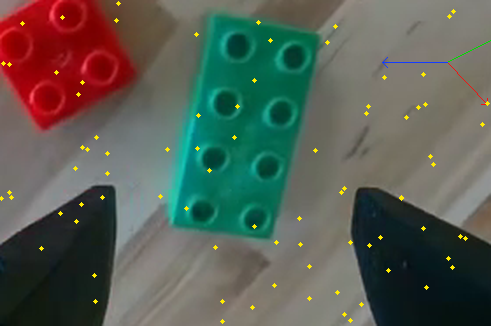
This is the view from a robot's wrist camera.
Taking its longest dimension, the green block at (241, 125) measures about 6.1 centimetres.
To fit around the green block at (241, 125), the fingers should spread 3.3 centimetres.
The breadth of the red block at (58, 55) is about 3.1 centimetres.
